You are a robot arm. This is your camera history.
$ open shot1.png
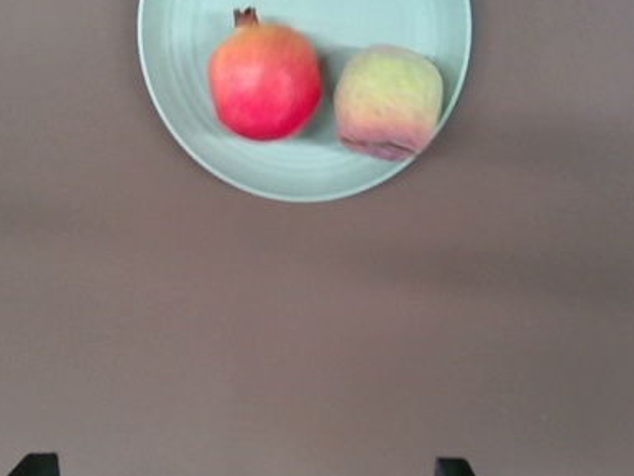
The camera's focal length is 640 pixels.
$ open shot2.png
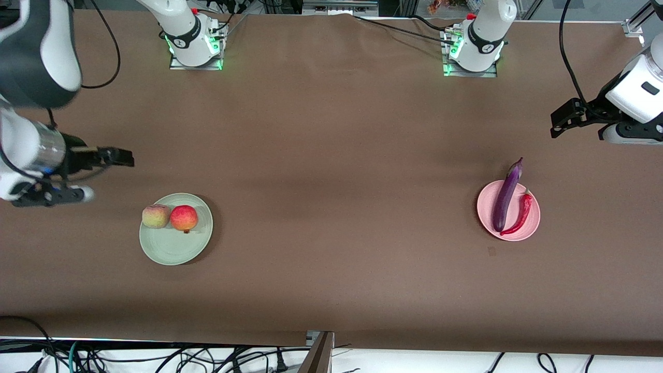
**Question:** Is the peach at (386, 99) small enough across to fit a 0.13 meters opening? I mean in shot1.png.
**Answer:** Yes

